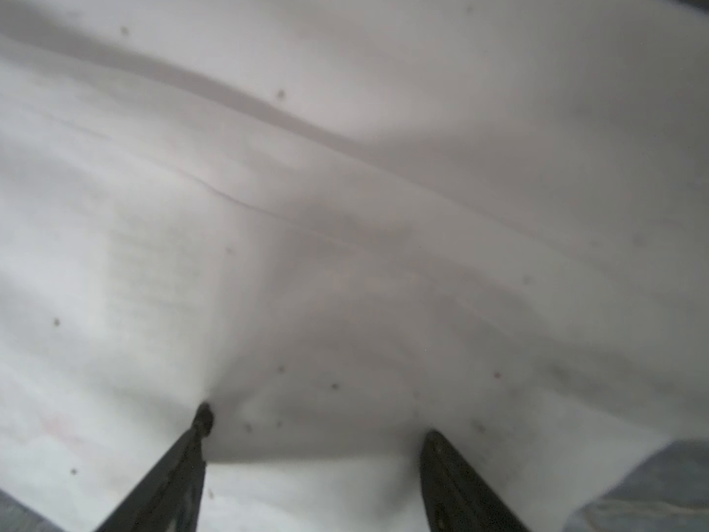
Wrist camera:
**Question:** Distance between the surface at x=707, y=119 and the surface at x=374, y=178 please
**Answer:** 7.1 centimeters.

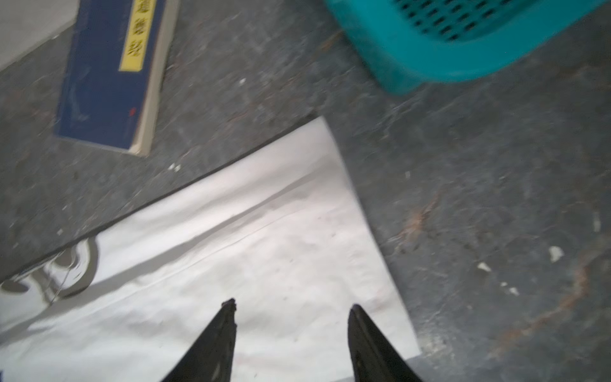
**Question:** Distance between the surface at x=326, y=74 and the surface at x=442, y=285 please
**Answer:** 19.5 centimeters.

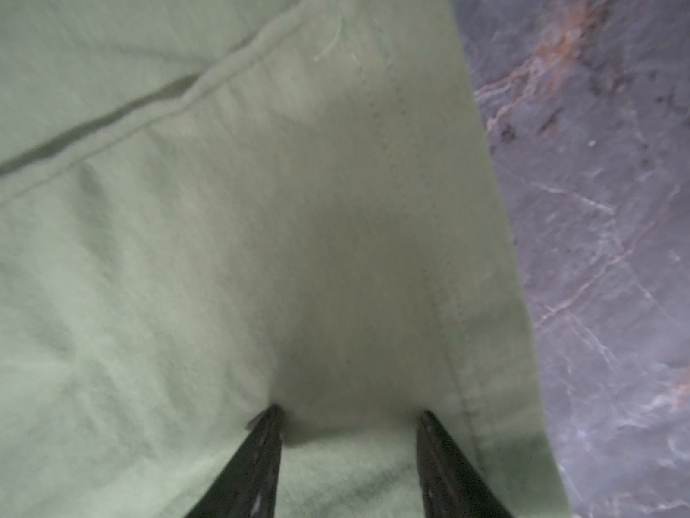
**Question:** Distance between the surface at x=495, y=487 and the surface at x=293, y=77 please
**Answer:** 13.6 centimeters.

